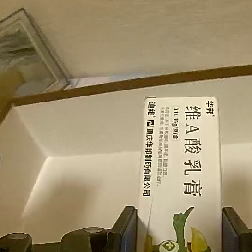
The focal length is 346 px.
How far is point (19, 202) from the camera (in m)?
0.43
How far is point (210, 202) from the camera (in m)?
0.14
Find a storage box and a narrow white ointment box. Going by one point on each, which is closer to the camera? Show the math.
Storage box: pixel (87, 127), depth: about 44.4 cm
Narrow white ointment box: pixel (182, 163), depth: about 14.8 cm
Depths: 14.8 < 44.4
Closer to the camera: narrow white ointment box
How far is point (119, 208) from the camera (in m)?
0.41
